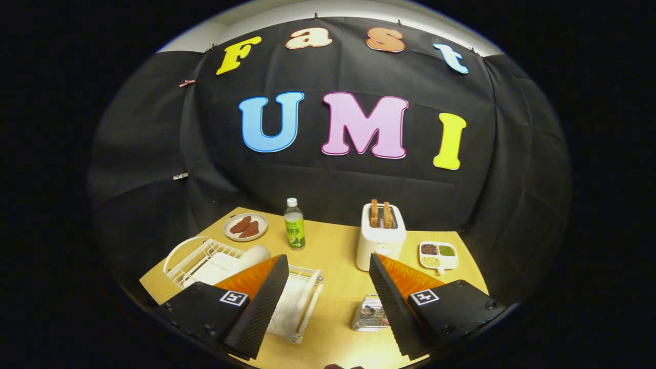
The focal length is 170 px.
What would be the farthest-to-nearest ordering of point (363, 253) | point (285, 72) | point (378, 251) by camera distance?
point (285, 72)
point (363, 253)
point (378, 251)

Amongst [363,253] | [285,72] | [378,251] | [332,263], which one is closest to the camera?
[378,251]

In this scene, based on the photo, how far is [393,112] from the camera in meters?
0.586

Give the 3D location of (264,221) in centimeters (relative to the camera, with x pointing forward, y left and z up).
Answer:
(67.6, 29.4, -15.0)

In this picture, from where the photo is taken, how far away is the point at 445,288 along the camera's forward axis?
6.3 cm

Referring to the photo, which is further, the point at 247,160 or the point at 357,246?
the point at 247,160

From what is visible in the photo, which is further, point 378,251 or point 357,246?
point 357,246

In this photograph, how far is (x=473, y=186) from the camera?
2.139 ft

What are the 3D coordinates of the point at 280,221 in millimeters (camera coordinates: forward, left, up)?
(723, 237, -156)

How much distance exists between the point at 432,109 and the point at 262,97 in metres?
0.771

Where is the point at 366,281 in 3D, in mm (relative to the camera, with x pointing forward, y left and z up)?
(419, -98, -303)

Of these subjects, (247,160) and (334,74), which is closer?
(334,74)

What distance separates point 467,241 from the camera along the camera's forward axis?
726 mm

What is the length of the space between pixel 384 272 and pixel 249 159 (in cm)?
81.3

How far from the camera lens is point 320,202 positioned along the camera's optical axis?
0.775 metres

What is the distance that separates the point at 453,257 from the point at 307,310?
51.8 centimetres

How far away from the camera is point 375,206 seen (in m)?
0.479

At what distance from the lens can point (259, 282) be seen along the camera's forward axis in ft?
0.301

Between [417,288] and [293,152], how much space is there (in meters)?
0.713

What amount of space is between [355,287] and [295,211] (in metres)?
0.318

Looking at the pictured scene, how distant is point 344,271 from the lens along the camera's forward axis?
0.465 metres

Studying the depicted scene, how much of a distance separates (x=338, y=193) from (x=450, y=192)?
22.06 inches

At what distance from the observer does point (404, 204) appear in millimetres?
731
